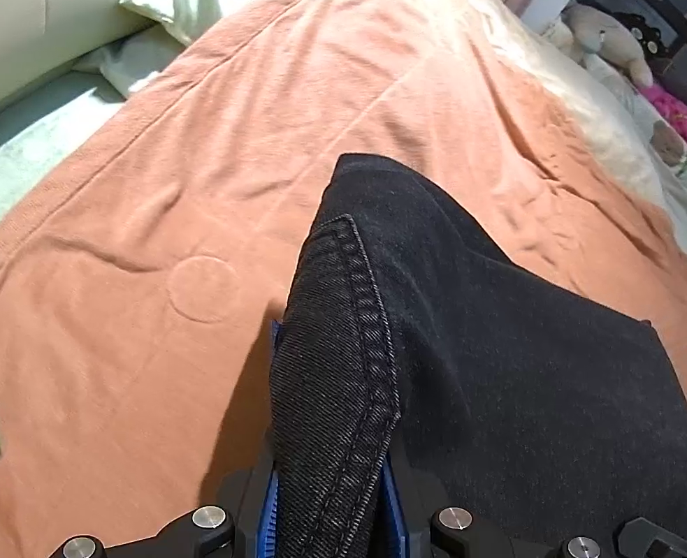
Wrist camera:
point column 565, row 114 to point column 348, row 70 depth separation: 43 cm.
depth at point column 273, row 291: 28 cm.
Distance (point column 573, row 261, point column 348, row 70): 37 cm.
